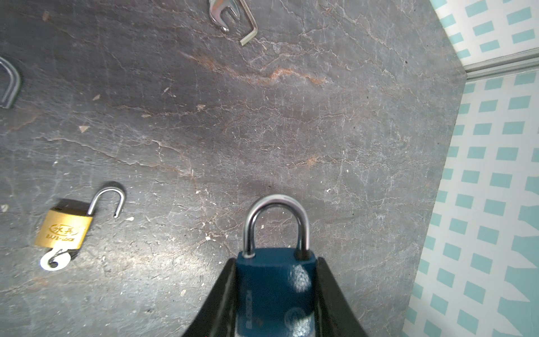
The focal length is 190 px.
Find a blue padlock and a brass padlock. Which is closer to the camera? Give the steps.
Blue padlock: at (276, 273), depth ≈ 7.9 cm
Brass padlock: at (64, 228), depth ≈ 13.8 cm
Depths: 7.9 < 13.8
Answer: blue padlock
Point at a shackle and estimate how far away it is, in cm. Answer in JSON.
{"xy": [274, 200], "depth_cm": 8.7}
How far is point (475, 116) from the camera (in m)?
0.500
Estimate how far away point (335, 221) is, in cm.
29.7
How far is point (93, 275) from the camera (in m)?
0.156
